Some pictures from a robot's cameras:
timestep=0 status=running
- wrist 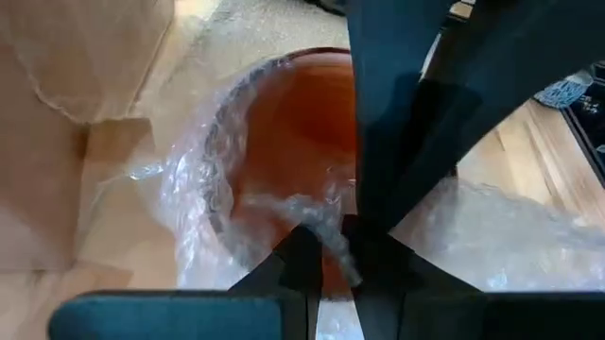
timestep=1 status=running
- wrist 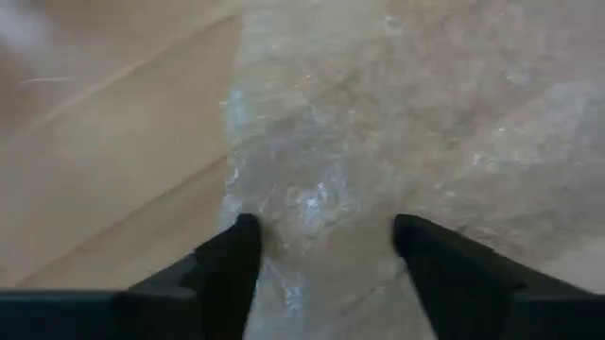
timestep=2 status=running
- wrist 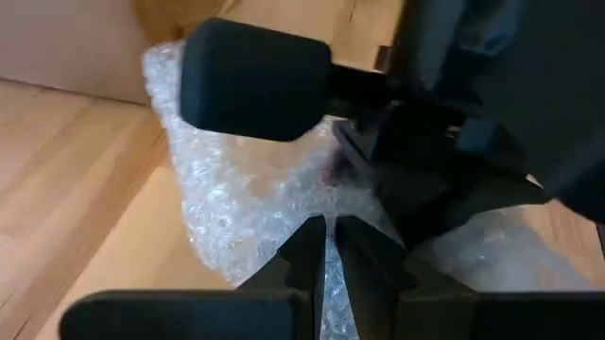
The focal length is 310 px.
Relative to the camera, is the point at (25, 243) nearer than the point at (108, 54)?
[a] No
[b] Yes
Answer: [b]
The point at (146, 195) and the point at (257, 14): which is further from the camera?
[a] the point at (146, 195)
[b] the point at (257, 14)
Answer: [b]
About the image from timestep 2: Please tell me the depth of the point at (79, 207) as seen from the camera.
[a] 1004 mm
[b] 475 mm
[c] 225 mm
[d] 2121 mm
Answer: [c]
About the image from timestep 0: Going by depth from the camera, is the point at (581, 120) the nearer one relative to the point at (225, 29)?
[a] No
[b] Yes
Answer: [a]
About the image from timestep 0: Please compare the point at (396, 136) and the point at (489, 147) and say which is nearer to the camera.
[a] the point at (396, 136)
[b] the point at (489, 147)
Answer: [a]
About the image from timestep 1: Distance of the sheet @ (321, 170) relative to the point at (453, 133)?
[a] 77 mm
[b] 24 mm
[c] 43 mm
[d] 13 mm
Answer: [c]
